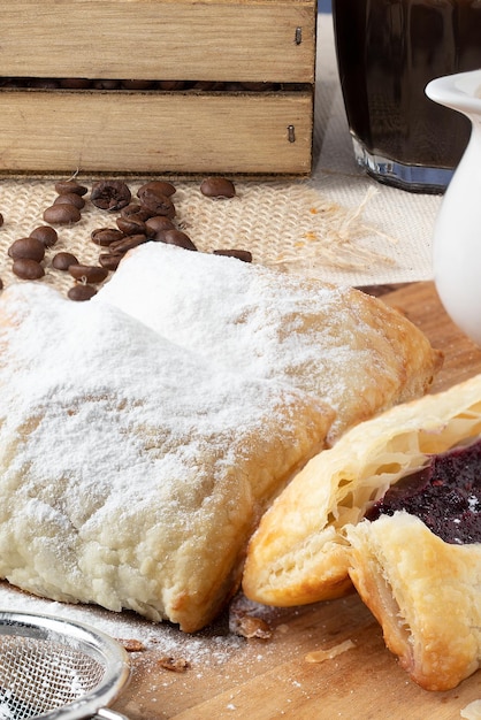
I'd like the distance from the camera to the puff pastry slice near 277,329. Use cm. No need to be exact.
48 centimetres
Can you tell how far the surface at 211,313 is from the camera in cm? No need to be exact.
49 centimetres
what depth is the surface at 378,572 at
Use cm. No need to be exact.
41 centimetres
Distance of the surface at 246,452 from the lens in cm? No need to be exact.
44 centimetres
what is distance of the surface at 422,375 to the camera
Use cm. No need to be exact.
50 centimetres
